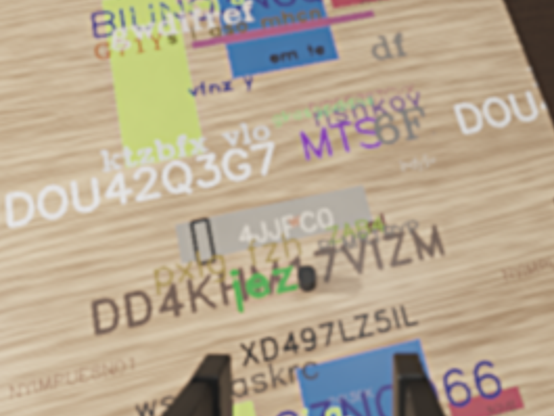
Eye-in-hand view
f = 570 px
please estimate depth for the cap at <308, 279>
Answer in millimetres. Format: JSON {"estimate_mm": 435}
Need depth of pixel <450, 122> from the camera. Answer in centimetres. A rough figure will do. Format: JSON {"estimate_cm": 51}
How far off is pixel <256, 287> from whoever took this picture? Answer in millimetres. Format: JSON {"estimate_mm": 466}
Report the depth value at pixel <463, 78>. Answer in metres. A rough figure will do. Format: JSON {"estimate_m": 0.52}
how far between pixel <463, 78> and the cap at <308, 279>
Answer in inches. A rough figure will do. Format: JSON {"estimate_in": 10}
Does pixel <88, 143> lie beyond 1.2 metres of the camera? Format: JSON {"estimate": false}
